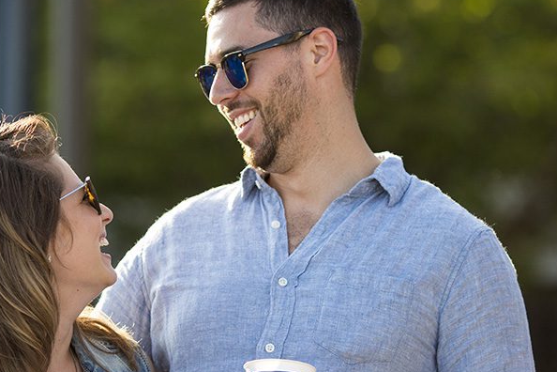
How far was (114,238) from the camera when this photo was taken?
29721 millimetres

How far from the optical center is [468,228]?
251 inches

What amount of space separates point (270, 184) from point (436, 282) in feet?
2.27

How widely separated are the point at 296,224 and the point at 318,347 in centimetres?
50

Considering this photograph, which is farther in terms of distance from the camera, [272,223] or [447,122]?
[447,122]

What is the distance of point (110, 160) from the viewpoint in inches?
1109

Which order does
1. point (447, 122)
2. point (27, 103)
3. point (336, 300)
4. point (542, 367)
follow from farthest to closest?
1. point (542, 367)
2. point (447, 122)
3. point (27, 103)
4. point (336, 300)

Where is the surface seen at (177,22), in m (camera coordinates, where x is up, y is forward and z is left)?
(1.52, 28.19, 0.94)

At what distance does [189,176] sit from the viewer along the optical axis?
28315mm

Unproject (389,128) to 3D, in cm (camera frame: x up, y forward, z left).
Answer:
(52, 2744, -101)

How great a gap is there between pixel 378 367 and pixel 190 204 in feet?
2.91

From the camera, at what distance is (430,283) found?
626cm

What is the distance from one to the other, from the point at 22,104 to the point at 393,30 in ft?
36.2

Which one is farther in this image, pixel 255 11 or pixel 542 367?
pixel 542 367

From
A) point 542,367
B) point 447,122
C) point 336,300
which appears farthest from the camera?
point 542,367

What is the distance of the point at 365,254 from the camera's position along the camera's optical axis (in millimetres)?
6382

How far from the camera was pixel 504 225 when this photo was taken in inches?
1113

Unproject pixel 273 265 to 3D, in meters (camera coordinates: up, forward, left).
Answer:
(-0.17, 6.46, 0.01)

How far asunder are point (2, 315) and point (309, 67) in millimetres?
1192

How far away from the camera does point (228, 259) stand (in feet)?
21.5

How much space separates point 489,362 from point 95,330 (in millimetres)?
864

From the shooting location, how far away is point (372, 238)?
6.43 m
